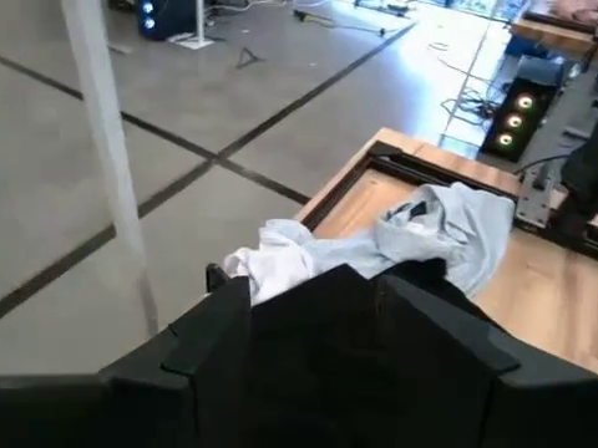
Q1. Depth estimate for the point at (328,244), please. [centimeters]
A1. about 61.6 centimeters

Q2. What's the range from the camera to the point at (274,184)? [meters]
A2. about 2.124 meters

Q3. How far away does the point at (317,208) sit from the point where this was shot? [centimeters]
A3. about 70.7 centimeters

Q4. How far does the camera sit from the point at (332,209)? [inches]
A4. about 28.4 inches

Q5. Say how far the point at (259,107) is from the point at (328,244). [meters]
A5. about 2.312 meters

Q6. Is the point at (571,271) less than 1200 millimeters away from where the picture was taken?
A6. yes

